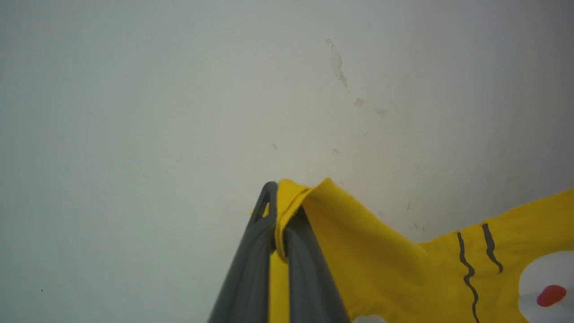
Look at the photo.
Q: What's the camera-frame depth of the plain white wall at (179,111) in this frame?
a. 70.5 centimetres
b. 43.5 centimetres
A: b
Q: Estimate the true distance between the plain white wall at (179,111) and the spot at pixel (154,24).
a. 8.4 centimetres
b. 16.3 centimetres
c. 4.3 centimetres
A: b
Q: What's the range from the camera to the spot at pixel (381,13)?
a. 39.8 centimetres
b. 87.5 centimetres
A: a
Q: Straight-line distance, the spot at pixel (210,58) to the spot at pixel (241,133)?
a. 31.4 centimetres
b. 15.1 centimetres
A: b
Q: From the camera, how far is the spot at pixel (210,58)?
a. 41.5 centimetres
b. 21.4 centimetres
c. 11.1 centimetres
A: a
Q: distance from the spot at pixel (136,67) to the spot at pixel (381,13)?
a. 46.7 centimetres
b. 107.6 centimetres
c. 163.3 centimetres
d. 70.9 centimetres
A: a
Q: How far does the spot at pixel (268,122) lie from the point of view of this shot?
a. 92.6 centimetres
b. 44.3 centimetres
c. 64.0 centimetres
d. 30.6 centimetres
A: b
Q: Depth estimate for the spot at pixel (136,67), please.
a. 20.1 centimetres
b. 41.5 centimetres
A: b
